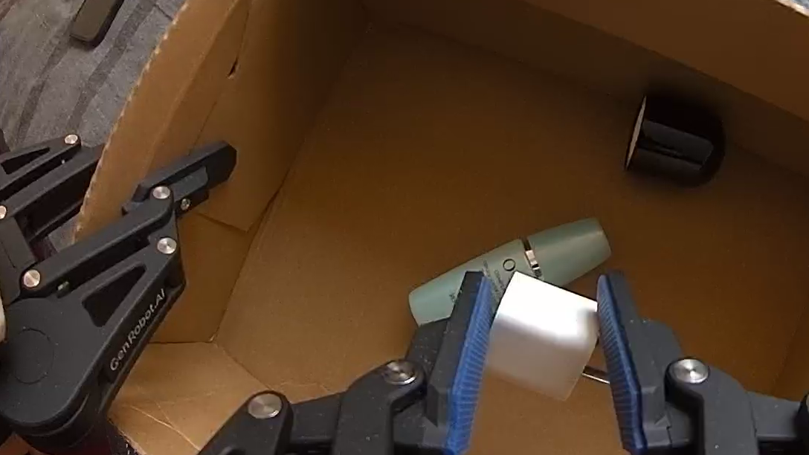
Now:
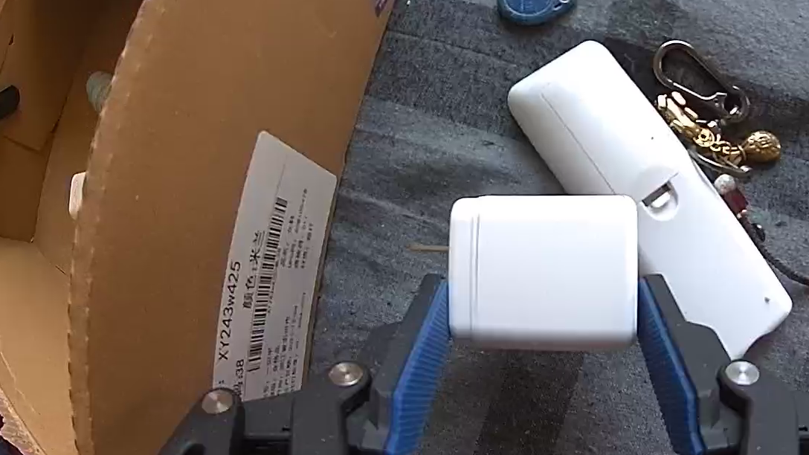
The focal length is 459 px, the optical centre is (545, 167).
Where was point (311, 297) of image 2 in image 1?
out of view
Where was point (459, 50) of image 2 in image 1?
out of view
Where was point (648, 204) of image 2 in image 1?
out of view
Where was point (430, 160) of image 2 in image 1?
out of view
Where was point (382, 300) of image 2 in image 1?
out of view
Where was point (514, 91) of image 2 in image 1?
out of view
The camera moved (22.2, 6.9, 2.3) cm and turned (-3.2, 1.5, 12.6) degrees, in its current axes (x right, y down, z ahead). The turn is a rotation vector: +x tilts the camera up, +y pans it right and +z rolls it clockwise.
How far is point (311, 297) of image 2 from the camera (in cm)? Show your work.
Same point in image 1: out of view, so can't triangulate
Estimated depth ≈ 15.8 cm
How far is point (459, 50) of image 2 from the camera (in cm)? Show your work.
Same point in image 1: out of view, so can't triangulate
Estimated depth ≈ 18.6 cm
